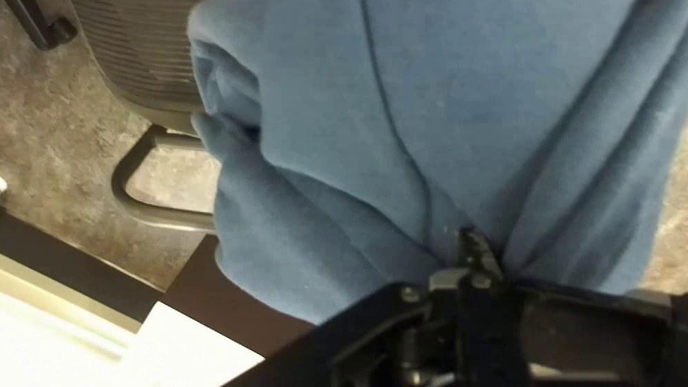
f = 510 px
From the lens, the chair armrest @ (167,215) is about 0.661 meters away.
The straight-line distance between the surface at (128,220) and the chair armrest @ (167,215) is 1.179 meters.
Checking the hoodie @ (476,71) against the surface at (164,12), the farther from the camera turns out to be the surface at (164,12).
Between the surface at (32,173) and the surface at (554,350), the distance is 1.910 meters.
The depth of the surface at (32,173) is 1.702 meters.
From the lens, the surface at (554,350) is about 0.100 meters away.
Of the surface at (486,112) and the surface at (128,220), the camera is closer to the surface at (486,112).
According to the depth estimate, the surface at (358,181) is 0.171 meters from the camera.
